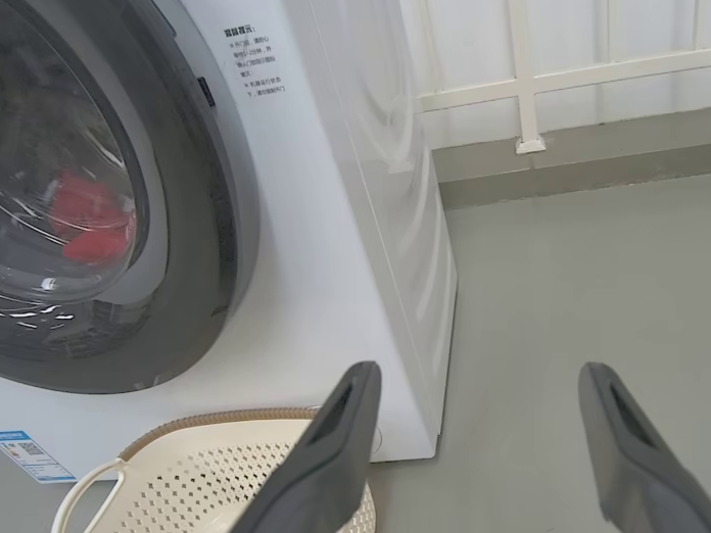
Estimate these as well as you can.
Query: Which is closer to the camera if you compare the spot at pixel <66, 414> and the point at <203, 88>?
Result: The point at <203, 88>
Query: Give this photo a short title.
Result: Gripper beside a washing machine
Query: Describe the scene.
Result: A white front-loading washing machine with a dark round door stands on a grey floor, with something red visible inside. A cream perforated basket sits in front of it, and a pale metal railing runs along a low ledge behind. Two grey gripper fingers reach in from the bottom of the view.
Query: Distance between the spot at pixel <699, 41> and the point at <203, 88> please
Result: About 48.3 in
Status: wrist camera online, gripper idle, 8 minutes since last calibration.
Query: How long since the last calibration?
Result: 8 minutes
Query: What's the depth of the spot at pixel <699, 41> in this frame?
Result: About 43.7 in
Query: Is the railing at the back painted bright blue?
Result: No, it's off-white.
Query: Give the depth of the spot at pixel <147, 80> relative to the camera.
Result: About 14.7 in
